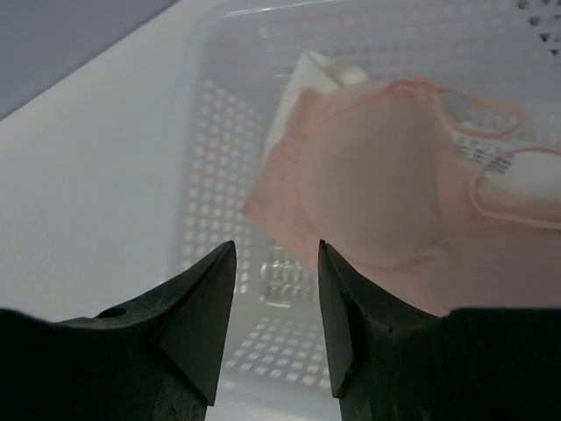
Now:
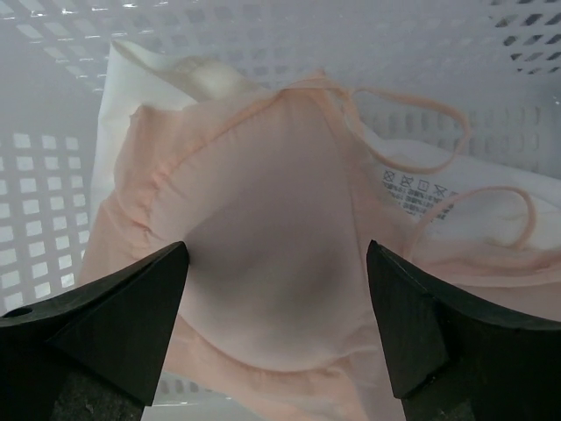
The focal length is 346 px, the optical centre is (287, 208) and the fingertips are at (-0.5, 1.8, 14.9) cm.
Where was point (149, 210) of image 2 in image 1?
[299, 150]
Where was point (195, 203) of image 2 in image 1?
[327, 149]
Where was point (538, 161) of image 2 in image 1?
out of view
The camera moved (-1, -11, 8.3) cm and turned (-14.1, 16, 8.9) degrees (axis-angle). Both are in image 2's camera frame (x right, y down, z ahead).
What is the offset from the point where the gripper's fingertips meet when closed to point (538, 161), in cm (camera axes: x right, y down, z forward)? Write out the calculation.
Same point in image 1: out of view, so can't triangulate
Estimated depth ≈ 20.0 cm
Right of the camera ≈ 14.7 cm
Down from the camera ≈ -2.8 cm
From the fingertips = (right, down, depth) − fingertips = (14.7, -2.8, 20.0) − (-0.5, 1.8, 14.9) = (15.2, -4.6, 5.1) cm
Between the fingers? no
